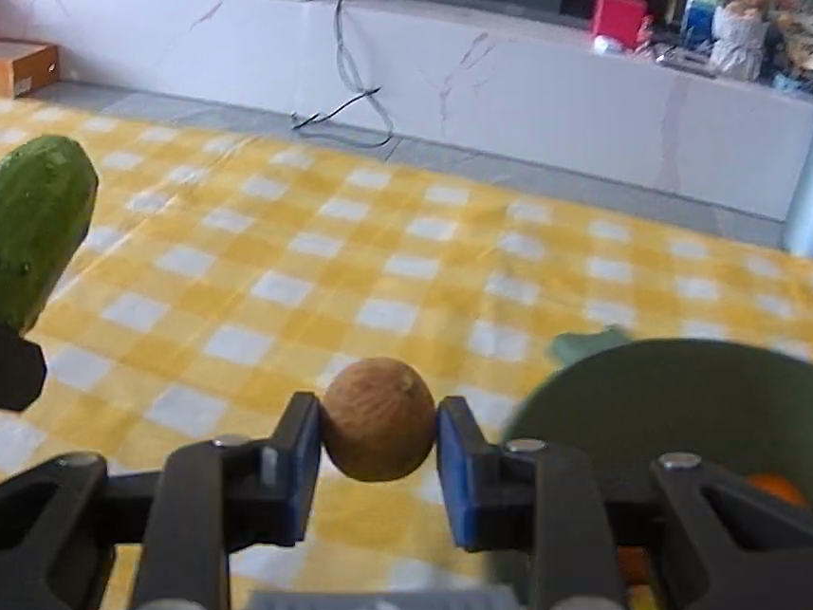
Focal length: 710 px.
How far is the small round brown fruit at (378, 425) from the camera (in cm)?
14.1
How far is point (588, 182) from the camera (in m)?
1.672
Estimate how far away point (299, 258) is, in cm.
43.8
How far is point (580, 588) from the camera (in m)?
0.062
